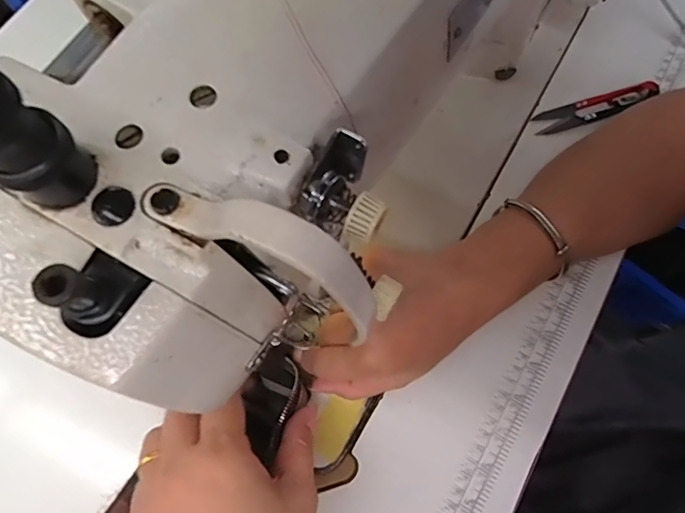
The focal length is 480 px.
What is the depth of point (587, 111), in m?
0.401
